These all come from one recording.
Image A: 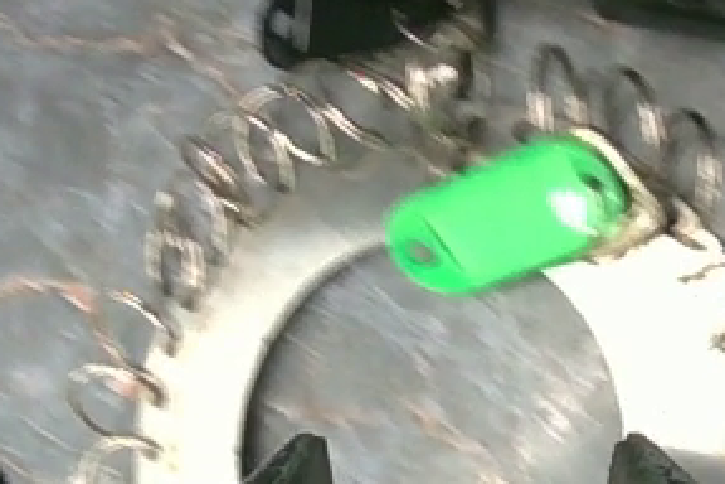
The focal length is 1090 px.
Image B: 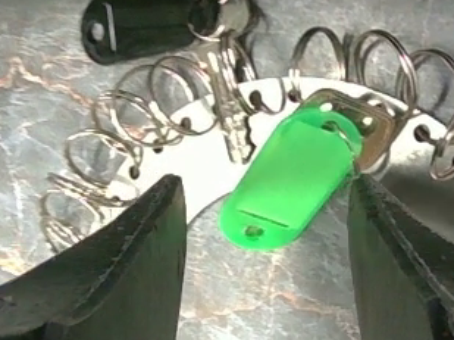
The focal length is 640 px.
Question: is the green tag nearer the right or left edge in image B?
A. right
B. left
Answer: A.

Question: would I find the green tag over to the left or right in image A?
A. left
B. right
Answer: B.

